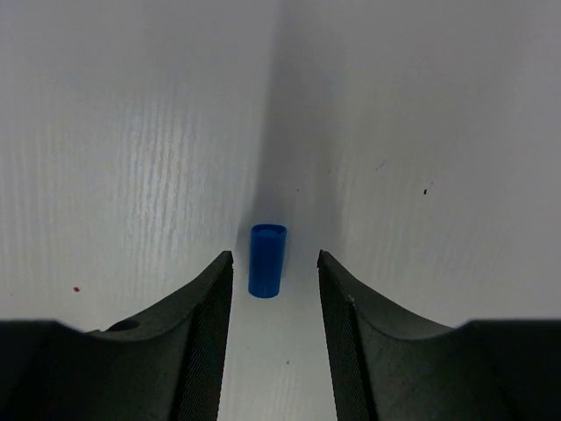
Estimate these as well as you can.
**Question:** How far is the dark blue pen cap at 267,236 from my fingertips?
**Answer:** about 0.010m

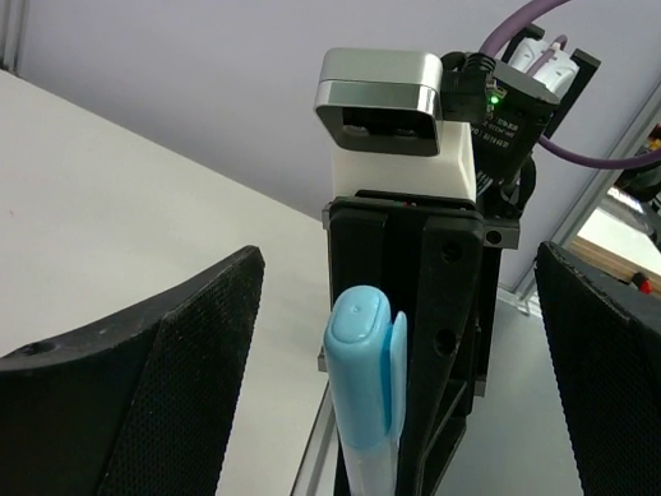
**Question:** How far is the light blue cap at 364,346 from my fingertips?
**Answer:** about 0.038m

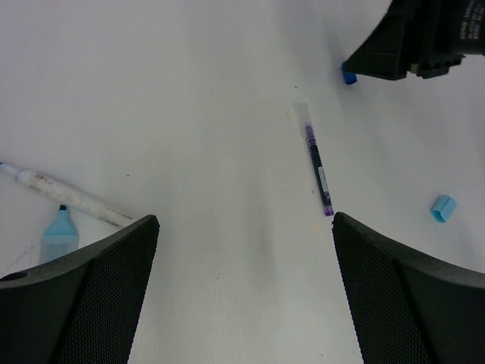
**Question:** How far is the light blue cap at 443,208 from my fingertips?
**Answer:** about 0.382m

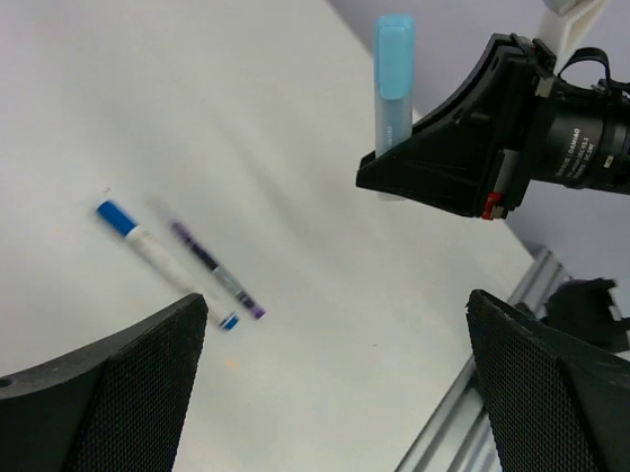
**Question:** How far is the small blue pen cap at 115,216 from my fingertips?
**Answer:** about 0.272m

